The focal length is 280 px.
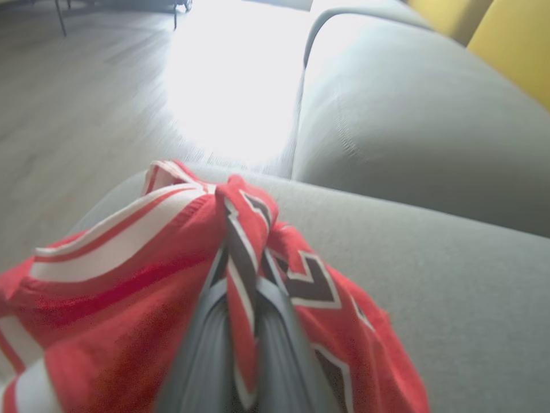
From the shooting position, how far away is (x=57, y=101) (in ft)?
3.076

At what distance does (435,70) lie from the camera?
0.729 metres

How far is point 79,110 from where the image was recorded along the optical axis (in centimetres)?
93.2

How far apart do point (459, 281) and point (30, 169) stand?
3.192 ft

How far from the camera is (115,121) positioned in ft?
3.042

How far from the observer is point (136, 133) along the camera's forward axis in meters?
0.901

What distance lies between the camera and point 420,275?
23.3 cm

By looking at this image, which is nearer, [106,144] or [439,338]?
[439,338]

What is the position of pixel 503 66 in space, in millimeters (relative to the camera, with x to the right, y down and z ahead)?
(723, -442, 929)

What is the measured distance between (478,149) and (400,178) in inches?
5.49

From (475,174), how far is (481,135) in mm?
102

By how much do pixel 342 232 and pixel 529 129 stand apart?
0.555 m

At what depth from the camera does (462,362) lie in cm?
18.8

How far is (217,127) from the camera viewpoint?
101.9cm

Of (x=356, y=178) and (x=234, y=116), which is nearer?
(x=356, y=178)

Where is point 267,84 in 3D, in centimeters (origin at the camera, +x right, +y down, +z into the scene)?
(-3.8, -60.1, 136.6)
